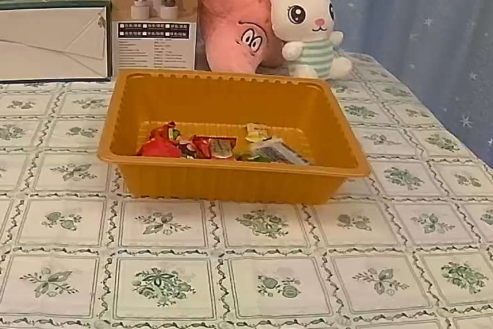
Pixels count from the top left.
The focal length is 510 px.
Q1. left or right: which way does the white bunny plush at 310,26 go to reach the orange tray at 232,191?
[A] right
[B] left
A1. [B] left

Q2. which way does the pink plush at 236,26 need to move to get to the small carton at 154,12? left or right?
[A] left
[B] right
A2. [A] left

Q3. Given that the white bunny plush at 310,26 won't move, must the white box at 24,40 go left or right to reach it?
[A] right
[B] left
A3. [A] right

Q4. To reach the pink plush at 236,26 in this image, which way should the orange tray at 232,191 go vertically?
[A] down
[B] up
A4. [B] up

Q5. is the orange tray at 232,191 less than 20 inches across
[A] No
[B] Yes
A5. [B] Yes

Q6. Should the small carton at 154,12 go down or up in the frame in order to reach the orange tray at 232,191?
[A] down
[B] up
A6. [A] down

